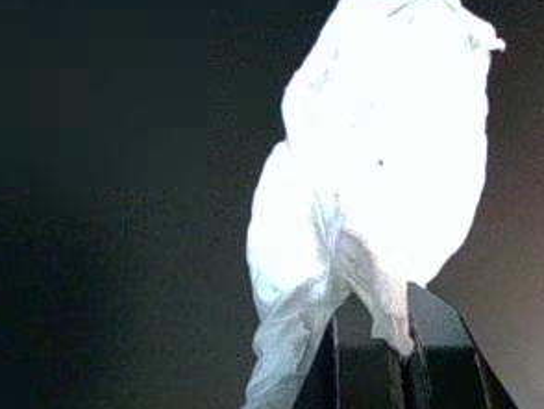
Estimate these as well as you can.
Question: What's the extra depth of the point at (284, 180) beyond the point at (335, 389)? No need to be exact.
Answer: 4 cm

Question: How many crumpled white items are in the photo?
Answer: There is one crumpled white item.

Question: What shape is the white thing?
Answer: Irregular and crumpled

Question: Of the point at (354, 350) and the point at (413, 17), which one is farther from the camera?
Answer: the point at (413, 17)

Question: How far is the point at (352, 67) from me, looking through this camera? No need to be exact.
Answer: 12 cm

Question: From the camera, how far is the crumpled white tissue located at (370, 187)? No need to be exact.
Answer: 11 cm

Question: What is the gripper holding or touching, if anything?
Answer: The gripper is holding a crumpled white item that looks like a tissue or thin plastic.

